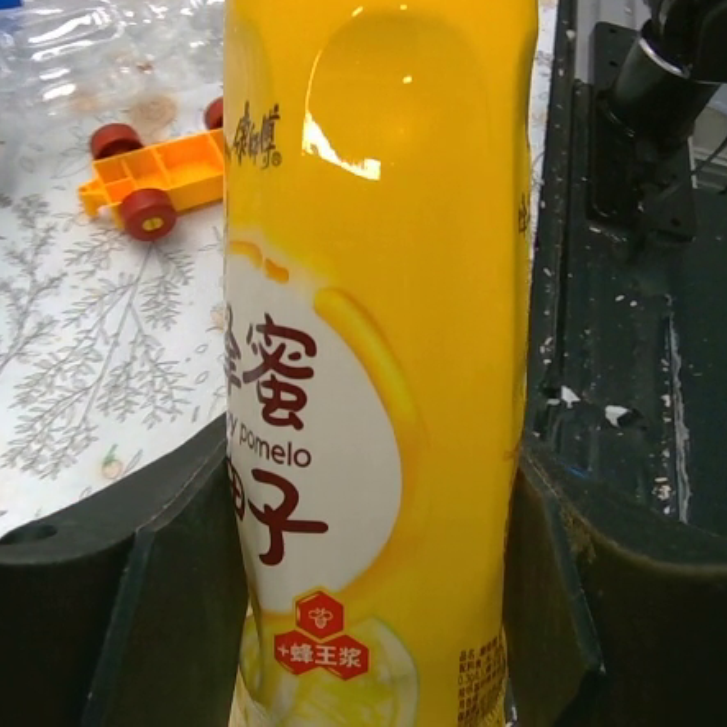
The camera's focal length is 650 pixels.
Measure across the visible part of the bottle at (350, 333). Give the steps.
Actual span ≈ 4.1 cm
Endpoints: (227, 333), (525, 333)
Apparent span = 525 − 227 = 298 px
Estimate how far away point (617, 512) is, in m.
0.08
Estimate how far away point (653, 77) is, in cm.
39.4
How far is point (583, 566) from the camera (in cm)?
7.4
